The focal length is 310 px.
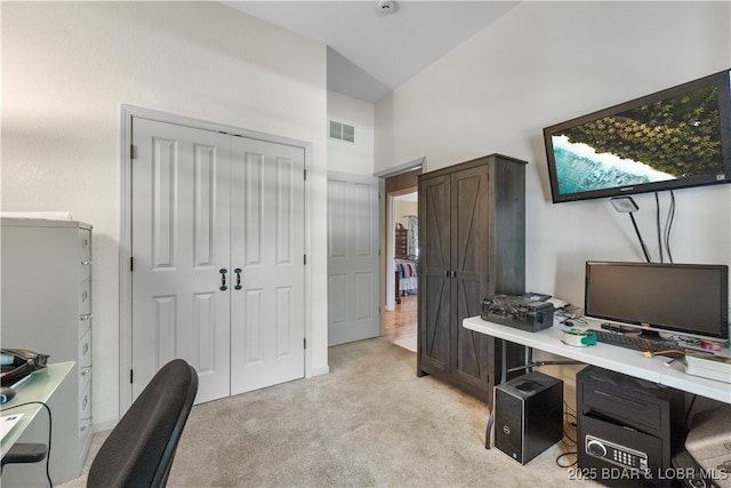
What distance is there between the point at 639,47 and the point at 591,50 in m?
0.28

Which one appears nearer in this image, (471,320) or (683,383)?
(683,383)

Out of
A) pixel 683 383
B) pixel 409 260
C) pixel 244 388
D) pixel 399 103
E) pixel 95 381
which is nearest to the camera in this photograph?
pixel 683 383

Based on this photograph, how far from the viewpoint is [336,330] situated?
396 cm

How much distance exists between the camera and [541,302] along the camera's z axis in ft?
6.63

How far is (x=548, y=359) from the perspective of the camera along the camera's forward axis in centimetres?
240

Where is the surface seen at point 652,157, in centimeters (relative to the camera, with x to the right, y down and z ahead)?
(164, -50, 178)

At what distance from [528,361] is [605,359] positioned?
114 cm

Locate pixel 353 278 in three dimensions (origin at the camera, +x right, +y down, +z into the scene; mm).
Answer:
(-159, 456, 4129)

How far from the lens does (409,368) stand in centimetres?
317

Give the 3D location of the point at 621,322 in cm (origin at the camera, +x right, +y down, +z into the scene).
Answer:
(148, 45, 179)

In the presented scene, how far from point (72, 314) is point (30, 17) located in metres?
1.90

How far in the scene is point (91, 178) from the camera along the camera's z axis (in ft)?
6.89

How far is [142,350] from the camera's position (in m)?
2.24

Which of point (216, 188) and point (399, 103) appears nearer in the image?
point (216, 188)

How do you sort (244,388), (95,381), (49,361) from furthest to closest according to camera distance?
(244,388), (95,381), (49,361)

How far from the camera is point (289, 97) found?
2898mm

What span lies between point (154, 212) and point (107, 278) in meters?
0.54

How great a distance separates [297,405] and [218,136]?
225 cm

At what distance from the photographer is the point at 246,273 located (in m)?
2.66

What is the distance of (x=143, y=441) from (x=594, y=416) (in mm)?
2089

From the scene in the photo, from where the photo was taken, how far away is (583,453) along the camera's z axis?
1.69 m

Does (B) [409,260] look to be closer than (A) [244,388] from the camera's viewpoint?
No
